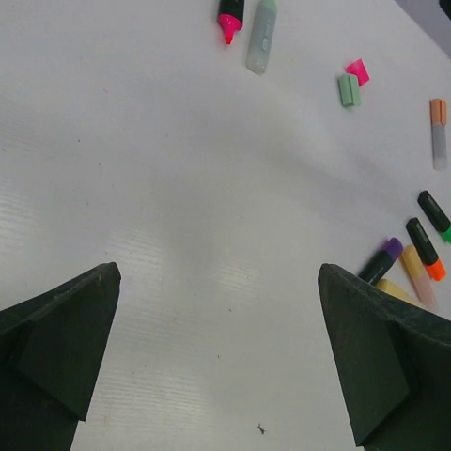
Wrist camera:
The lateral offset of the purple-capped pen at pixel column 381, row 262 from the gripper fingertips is 19.9cm to the right.
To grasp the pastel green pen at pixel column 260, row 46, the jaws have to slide right.
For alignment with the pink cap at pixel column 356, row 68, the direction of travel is right.
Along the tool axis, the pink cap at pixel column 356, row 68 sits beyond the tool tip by 38.7cm.
